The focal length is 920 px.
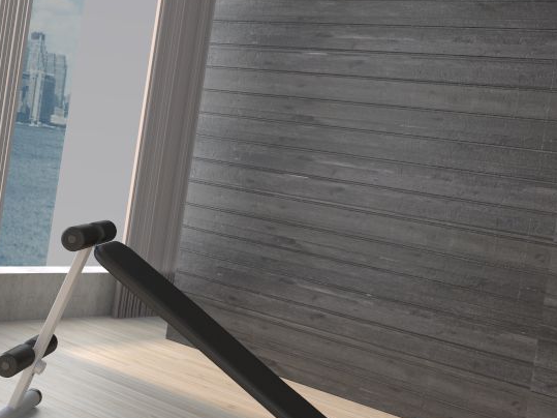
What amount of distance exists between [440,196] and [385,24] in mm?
861

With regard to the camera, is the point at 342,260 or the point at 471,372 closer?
the point at 471,372

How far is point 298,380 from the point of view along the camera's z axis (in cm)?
456

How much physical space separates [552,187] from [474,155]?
0.36 metres

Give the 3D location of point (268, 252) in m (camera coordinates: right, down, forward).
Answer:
(-0.06, 0.22, 4.70)

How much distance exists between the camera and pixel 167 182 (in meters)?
5.57

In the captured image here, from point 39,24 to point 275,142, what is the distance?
30096 millimetres

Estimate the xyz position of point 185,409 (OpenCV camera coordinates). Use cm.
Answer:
(-38, 82, 377)

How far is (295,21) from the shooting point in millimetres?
4664

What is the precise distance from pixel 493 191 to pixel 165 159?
2.19 m

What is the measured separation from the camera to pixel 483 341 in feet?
13.3

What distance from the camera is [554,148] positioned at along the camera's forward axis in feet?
12.8

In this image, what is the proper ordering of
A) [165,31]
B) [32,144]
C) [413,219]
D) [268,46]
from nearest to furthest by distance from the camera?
[413,219]
[268,46]
[165,31]
[32,144]

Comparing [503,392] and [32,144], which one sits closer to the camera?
[503,392]

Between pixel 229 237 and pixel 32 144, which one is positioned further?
pixel 32 144

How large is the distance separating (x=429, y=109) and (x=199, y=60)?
1.88 metres

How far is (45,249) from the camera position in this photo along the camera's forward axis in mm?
33801

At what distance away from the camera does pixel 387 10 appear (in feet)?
14.3

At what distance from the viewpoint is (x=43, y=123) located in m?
33.2

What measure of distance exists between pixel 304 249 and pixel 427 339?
2.48ft

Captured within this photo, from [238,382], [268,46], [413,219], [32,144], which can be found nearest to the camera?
[238,382]

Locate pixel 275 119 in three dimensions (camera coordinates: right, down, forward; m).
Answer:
(-0.02, -0.46, 4.71)

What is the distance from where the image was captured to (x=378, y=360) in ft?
14.2
